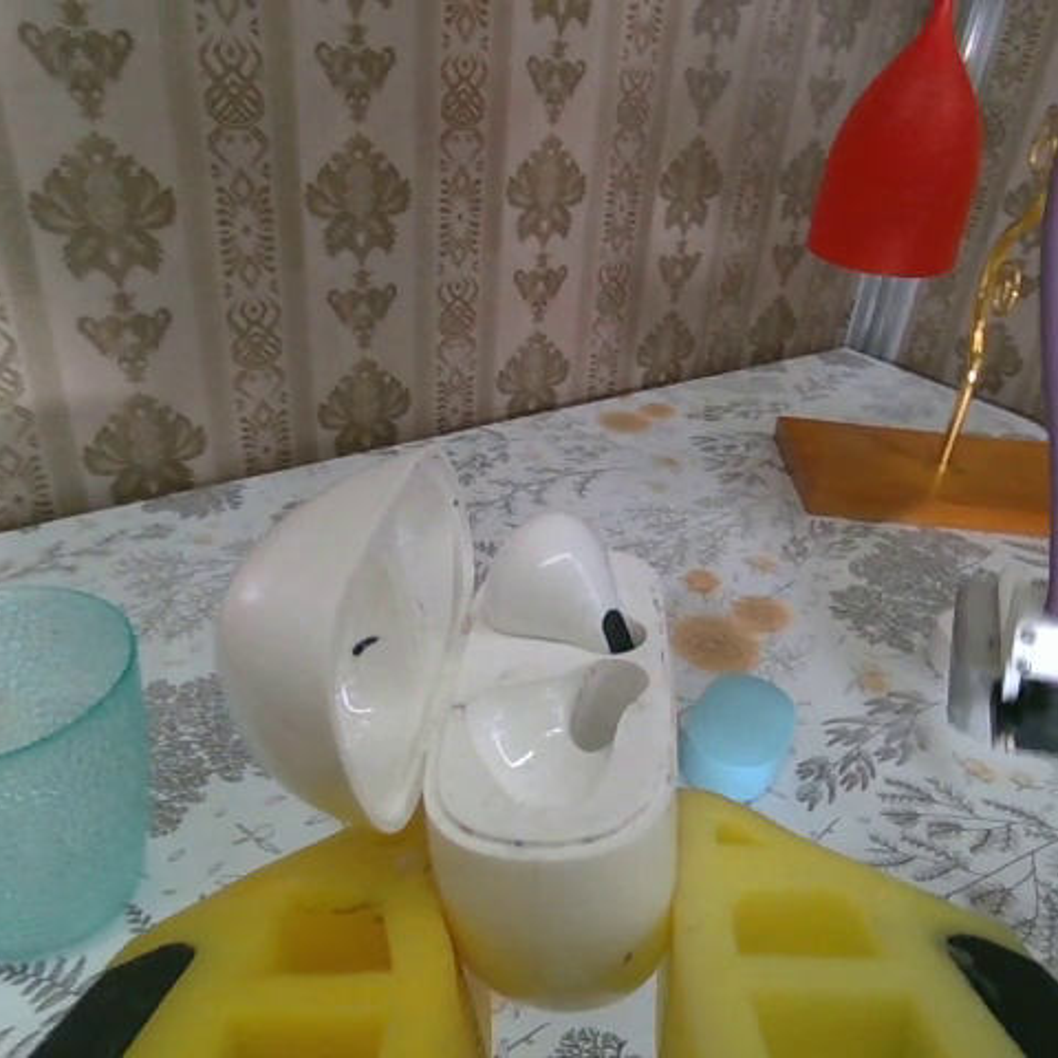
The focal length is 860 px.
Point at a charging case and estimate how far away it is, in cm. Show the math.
Pixel: (378, 695)
Endpoints: (297, 509), (673, 881)
Span in the image = √((673 - 297)² + (881 - 509)²) = 529 px
Real span ≈ 4.5 cm
Distance = focal length × real span / span in the image = 860 × 4.5 / 529 = 7.3 cm
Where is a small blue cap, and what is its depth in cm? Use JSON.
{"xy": [735, 739], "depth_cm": 34.2}
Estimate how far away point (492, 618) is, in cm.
8.8
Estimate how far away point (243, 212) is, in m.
0.480
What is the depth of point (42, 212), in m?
0.423
